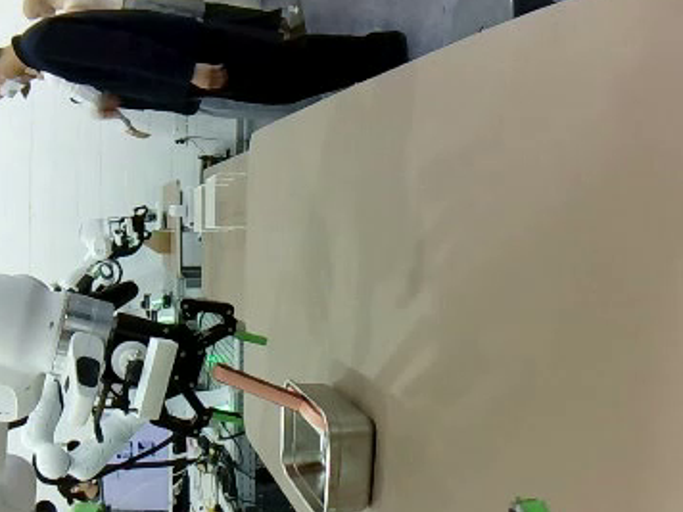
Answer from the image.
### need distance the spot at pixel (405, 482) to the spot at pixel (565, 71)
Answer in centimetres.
I get 41.0 cm.

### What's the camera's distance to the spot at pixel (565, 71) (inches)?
I'd estimate 17.0 in.

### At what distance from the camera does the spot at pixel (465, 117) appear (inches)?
Approximately 22.0 in.

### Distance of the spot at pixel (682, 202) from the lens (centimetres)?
The camera is 33.7 cm from the spot at pixel (682, 202).

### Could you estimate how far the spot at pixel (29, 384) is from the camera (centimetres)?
Maybe 65.5 cm.

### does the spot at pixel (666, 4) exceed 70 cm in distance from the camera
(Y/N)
N.

